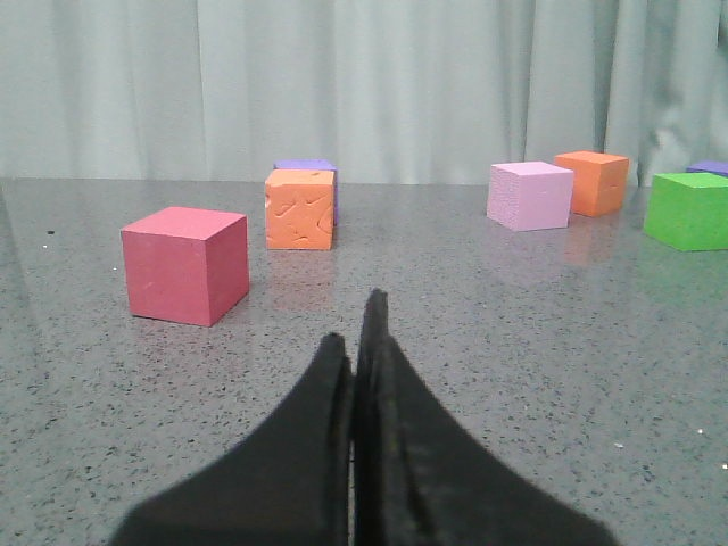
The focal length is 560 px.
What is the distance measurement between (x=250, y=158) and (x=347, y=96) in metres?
0.159

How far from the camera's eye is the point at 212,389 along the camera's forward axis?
11.79 inches

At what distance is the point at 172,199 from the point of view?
2.246 ft

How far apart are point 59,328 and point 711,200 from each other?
1.770 feet

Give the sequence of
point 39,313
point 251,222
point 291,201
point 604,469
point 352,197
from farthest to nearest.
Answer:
point 352,197, point 251,222, point 291,201, point 39,313, point 604,469

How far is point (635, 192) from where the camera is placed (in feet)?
2.469

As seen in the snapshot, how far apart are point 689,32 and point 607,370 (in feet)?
1.975

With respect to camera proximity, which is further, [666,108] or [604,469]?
[666,108]

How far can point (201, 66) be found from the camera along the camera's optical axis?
2.419 feet

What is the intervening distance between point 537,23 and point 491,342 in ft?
1.685

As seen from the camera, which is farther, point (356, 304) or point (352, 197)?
point (352, 197)

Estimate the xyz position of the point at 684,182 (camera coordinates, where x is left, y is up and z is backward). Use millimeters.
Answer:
(-297, 61, -523)

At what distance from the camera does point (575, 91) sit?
2.423 feet

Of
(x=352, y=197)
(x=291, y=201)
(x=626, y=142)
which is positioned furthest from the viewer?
(x=626, y=142)

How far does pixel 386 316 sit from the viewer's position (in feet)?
0.450

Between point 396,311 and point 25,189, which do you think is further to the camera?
point 25,189

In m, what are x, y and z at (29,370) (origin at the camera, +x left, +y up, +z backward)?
(0.188, -0.069, -0.316)

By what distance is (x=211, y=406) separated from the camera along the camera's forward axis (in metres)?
0.285

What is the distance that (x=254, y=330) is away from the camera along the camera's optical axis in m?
0.364

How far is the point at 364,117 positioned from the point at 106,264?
1.355 feet

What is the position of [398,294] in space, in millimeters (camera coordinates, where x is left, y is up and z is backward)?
(-26, -35, -422)

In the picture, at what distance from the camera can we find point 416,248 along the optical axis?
52.2 centimetres
